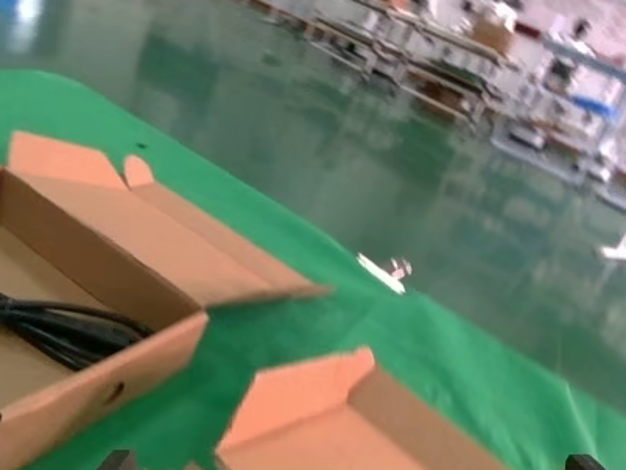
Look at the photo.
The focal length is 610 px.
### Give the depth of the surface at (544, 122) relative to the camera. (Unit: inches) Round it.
190 in

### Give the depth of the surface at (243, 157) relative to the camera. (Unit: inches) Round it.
115 in

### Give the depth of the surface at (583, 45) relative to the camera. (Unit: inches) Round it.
180 in

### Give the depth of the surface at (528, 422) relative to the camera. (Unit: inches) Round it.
22 in

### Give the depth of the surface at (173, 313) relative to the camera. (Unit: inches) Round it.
19 in

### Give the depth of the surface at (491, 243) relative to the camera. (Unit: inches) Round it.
117 in

